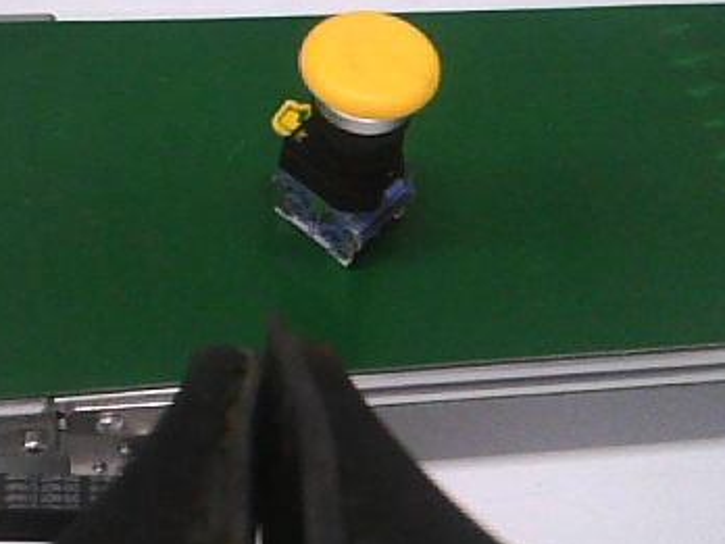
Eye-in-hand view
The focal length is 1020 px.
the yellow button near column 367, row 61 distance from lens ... 27.4 cm
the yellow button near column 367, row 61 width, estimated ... 3.7 cm
